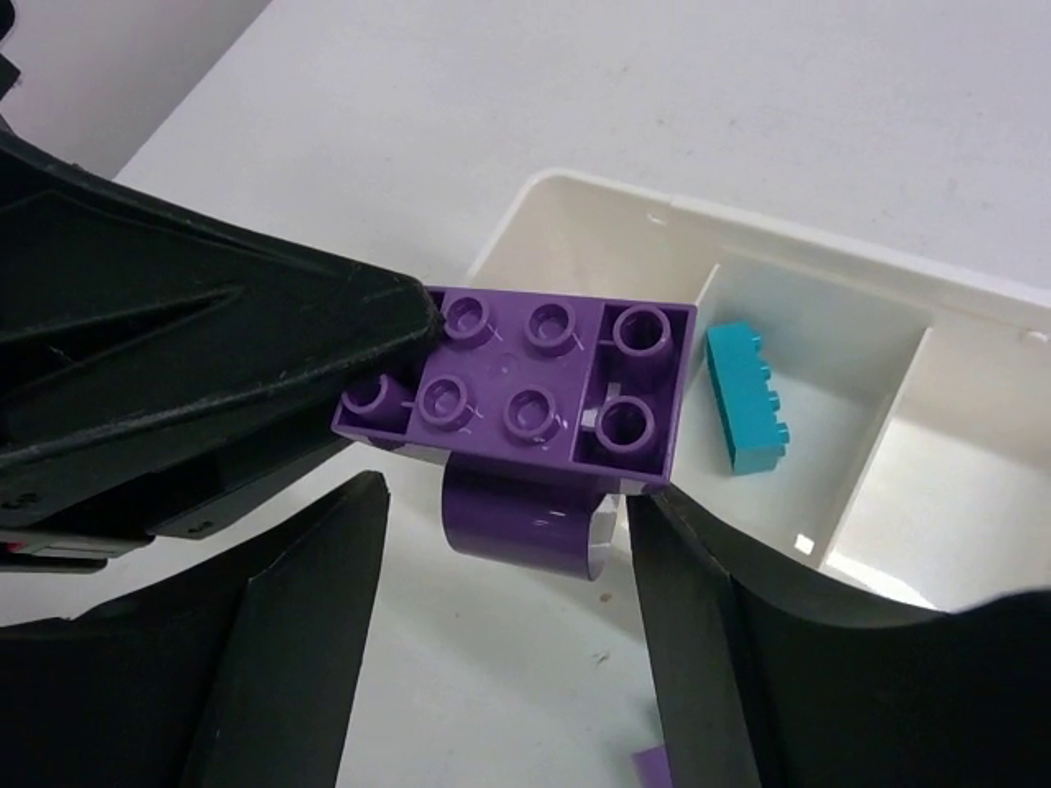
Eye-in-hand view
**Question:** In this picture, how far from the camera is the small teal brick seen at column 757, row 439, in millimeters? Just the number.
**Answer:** 276

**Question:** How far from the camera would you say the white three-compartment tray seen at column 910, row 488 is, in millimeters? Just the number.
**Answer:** 285

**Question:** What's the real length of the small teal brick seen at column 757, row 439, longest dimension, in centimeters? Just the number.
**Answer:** 6.9

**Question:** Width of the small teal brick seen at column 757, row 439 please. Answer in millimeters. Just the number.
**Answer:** 25

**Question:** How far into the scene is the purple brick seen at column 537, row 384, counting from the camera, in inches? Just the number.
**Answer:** 4.4

